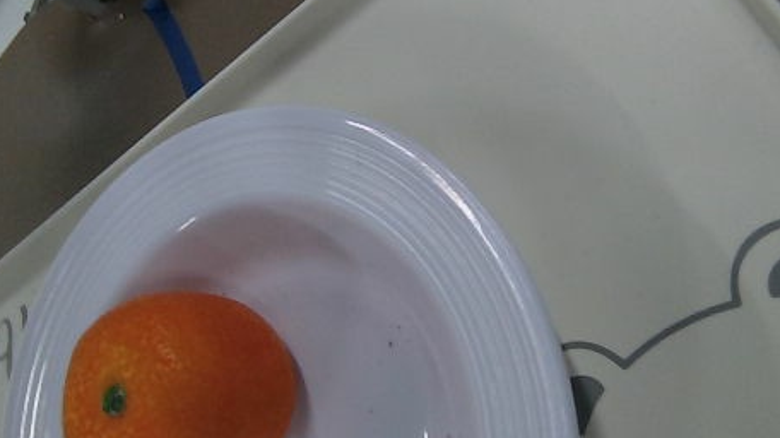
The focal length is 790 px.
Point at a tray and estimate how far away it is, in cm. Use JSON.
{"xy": [756, 281], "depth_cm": 21.5}
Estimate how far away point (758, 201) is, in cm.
21.9
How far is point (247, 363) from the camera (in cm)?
25.1
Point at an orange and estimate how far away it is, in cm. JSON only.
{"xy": [182, 384], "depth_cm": 23.5}
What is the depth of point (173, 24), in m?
0.344
